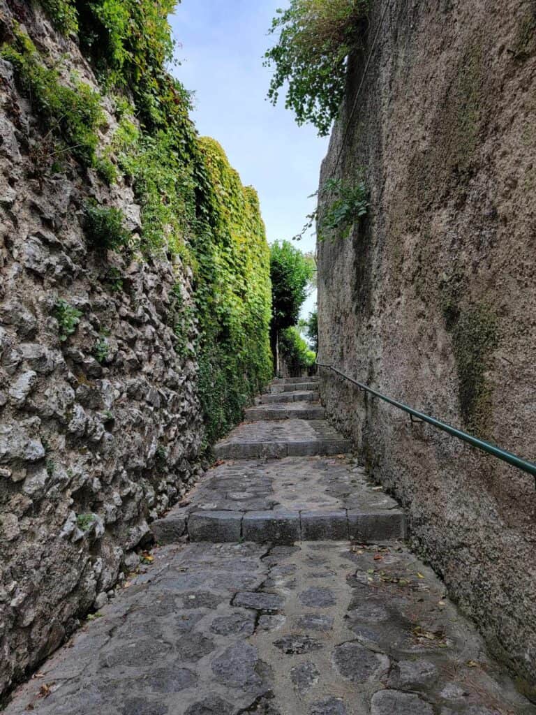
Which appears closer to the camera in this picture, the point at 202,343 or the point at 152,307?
the point at 152,307

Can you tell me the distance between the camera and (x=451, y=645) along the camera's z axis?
1.63 metres

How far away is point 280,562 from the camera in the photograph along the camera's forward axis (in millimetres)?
2455

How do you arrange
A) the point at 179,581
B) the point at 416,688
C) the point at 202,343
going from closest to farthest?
the point at 416,688
the point at 179,581
the point at 202,343

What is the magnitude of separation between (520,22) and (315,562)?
268 centimetres

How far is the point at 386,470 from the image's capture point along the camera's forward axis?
3080mm

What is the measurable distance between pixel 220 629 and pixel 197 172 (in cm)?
428

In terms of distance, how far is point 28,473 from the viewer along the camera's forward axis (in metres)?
1.67

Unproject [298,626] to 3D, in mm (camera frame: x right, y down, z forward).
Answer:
(138, 1221, 1818)

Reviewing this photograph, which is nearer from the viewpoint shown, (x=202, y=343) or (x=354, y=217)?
(x=354, y=217)

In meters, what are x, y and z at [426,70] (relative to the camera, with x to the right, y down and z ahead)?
(0.88, -1.59, 2.22)

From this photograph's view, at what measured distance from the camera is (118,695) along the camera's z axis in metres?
1.45

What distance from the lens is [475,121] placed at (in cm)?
169

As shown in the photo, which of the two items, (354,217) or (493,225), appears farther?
(354,217)

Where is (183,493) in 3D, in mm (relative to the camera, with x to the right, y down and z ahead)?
(-711, 1138, 3359)

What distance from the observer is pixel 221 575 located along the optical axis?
2.32 meters

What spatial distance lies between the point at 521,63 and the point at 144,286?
2511mm

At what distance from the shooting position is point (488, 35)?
1.59 metres

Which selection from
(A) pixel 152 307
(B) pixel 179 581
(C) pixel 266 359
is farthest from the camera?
(C) pixel 266 359

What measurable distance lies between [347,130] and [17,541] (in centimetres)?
440

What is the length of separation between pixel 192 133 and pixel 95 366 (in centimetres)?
313

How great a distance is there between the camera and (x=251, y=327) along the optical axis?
6781 mm

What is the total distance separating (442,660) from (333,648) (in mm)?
417
